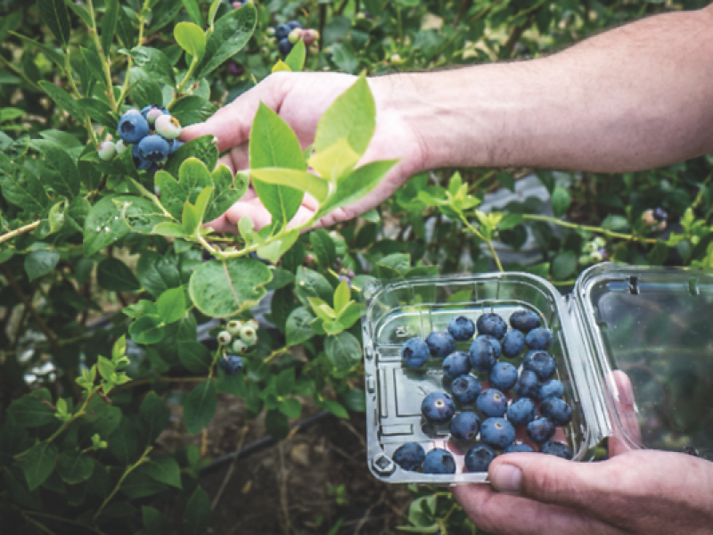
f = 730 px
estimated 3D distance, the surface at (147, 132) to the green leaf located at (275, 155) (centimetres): 15
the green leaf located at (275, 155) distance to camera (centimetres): 40
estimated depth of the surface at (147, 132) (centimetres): 51
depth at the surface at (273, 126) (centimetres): 40
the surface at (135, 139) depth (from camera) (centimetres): 50
